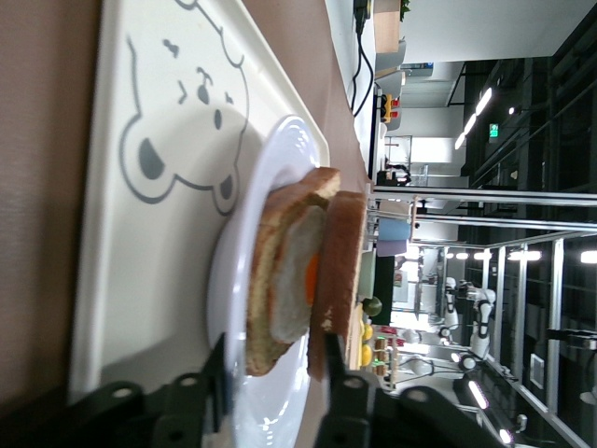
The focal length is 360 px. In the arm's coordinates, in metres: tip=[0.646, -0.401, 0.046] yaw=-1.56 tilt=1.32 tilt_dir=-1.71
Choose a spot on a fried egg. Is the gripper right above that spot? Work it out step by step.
Fried egg: pixel (304, 280)
Where the gripper would land: (181, 351)
Error right in the image ≈ 0.033 m
Error up in the image ≈ 0.029 m
Image right, in the arm's axes = (cos(yaw), sin(yaw)) = (cos(-1.56), sin(-1.56)) = (0.011, -1.000)
Image up, in the arm's axes = (-sin(yaw), cos(yaw)) = (1.000, 0.011)
Move = error right × image right + error up × image up = 0.033 × (0.011, -1.000) + 0.029 × (1.000, 0.011) = (0.029, -0.033) m
Goal = tip + move = (0.646, -0.401) + (0.029, -0.033) = (0.675, -0.434) m
Length of the move = √(0.029² + (-0.033)²) = 0.044 m
Lined up (within 0.02 m)? 0.044 ≥ 0.02, so no
